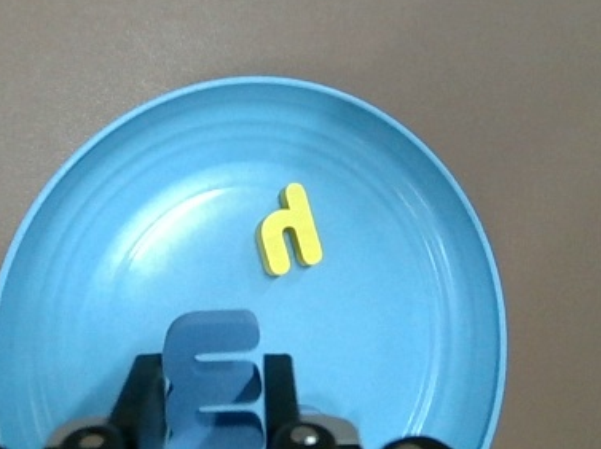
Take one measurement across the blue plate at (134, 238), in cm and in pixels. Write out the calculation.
Actual size ≈ 18.8 cm
Edge pixels: (2, 268), (497, 271)
Size in pixels = √((497 - 2)² + (271 - 268)²) = 495 px
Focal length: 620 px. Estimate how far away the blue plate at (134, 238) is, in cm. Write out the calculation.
Depth = focal length × actual size / size in pixels = 620 × 18.8 / 495 = 23.5 cm
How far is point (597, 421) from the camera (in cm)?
28.6
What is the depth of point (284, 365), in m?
0.151
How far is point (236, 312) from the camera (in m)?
0.150
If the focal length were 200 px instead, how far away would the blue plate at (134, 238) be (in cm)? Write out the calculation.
Depth = focal length × actual size / size in pixels = 200 × 18.8 / 495 = 7.6 cm
